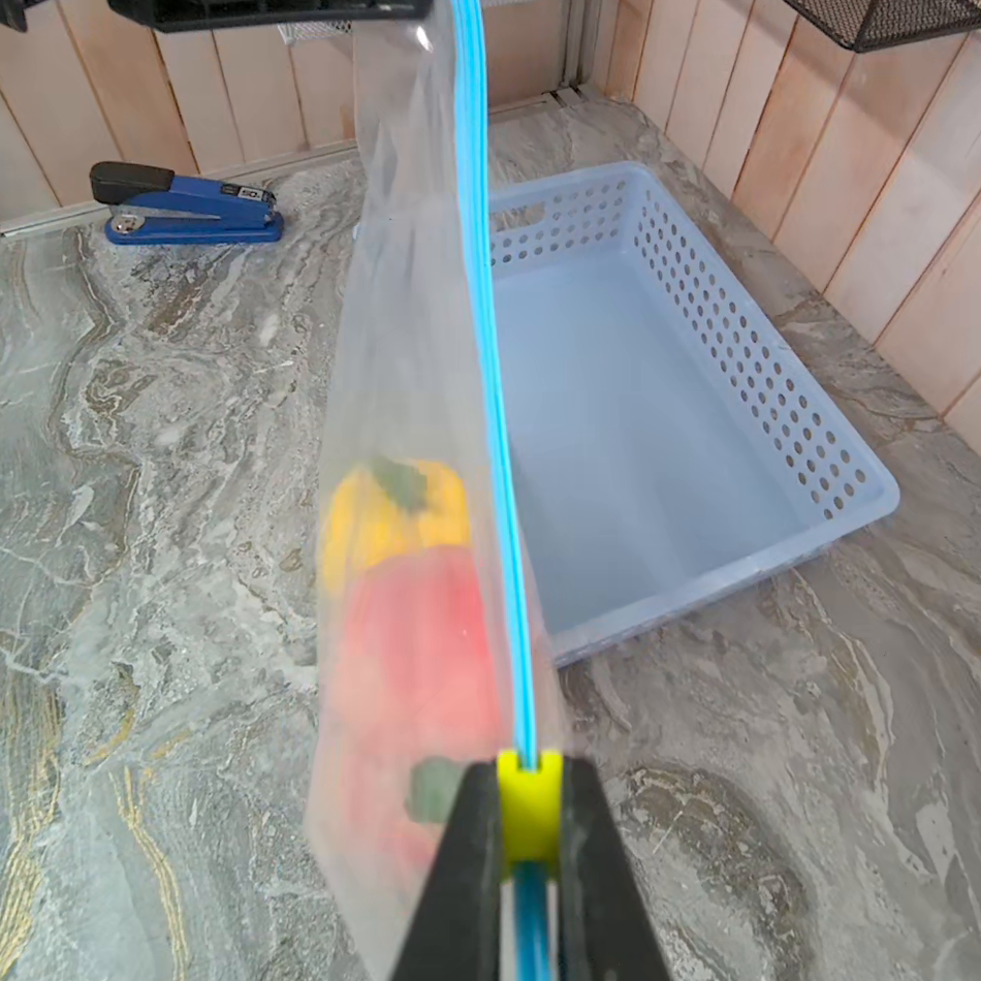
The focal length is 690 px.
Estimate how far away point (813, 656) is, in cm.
44.1
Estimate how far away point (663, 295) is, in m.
0.61
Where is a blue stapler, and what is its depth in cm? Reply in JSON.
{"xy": [172, 207], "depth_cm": 60.4}
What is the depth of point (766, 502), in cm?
50.6
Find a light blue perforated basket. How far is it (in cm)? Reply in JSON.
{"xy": [695, 470], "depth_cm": 51.9}
